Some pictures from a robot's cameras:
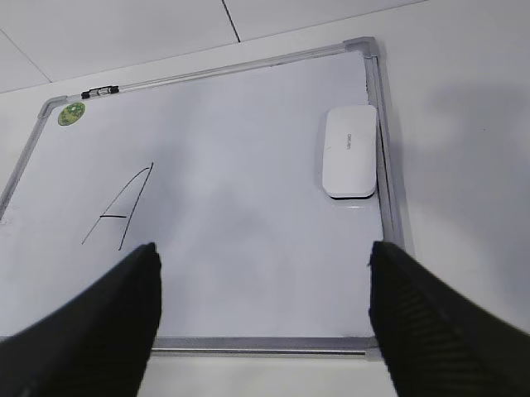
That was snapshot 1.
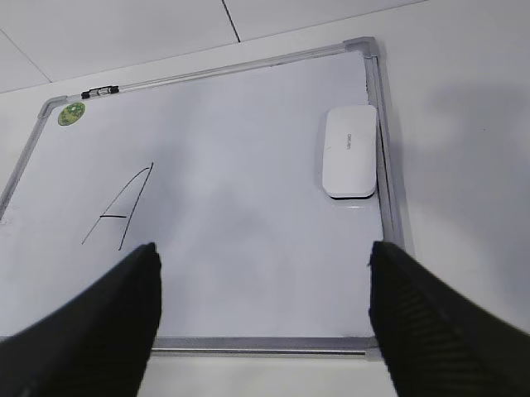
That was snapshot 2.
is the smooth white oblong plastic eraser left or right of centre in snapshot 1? right
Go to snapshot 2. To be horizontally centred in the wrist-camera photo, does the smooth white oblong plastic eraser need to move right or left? left
